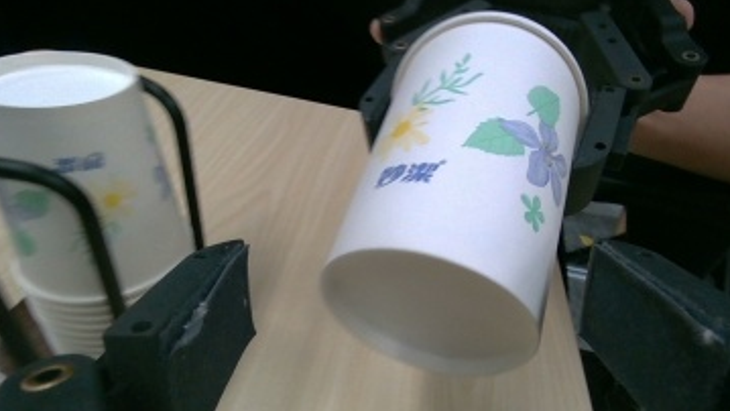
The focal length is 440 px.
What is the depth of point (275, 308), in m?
0.272
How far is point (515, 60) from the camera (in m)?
0.125
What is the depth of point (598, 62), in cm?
15.7
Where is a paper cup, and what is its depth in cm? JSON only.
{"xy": [436, 277], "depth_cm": 10.1}
